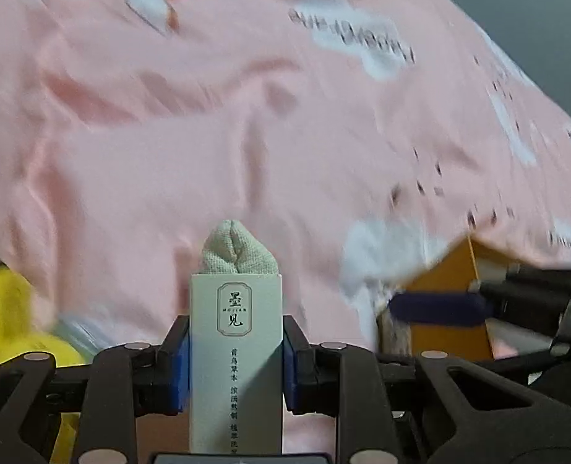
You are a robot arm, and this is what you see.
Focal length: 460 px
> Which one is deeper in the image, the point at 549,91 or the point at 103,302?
point at 549,91
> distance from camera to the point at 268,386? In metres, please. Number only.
0.125
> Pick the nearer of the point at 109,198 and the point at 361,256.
point at 109,198
